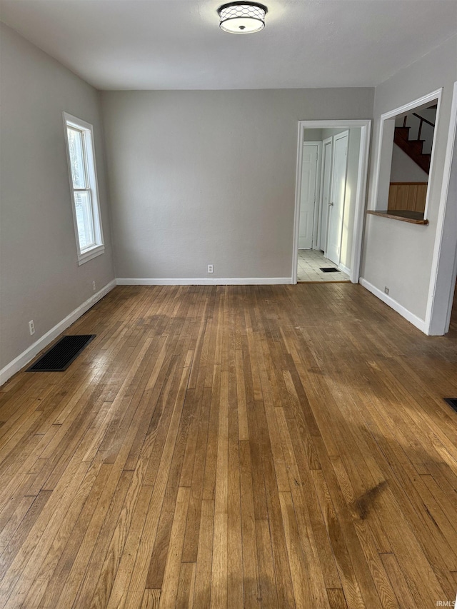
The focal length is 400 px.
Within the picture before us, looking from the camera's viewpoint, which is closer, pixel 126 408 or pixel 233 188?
pixel 126 408

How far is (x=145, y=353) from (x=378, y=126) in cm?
420

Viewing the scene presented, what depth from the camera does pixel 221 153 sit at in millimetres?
5504

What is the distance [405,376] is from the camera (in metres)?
3.11

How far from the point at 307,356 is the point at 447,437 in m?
1.31

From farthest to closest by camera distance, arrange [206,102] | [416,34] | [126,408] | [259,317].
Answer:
1. [206,102]
2. [259,317]
3. [416,34]
4. [126,408]

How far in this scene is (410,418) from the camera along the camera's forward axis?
2.56m

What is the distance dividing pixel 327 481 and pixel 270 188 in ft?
14.4

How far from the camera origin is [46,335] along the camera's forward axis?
12.4ft

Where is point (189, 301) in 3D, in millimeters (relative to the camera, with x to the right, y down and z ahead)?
(-505, -37, 5148)

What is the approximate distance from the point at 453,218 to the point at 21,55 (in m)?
3.98

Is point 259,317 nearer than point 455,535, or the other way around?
point 455,535

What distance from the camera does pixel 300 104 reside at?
5.30 m

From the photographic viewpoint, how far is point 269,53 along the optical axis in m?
3.76

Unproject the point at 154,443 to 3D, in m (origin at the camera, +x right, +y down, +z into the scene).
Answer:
(-0.43, 0.82, 2.34)

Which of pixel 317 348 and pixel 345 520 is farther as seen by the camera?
pixel 317 348

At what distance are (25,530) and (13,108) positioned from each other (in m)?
3.05

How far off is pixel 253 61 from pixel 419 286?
2847mm

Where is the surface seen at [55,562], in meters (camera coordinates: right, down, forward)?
(-0.70, 1.04, 1.60)

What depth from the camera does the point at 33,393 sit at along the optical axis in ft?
9.53

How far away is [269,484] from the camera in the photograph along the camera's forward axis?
6.56 feet

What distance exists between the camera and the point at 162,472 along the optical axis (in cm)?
210

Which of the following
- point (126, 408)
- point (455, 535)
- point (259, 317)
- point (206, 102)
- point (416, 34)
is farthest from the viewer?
point (206, 102)
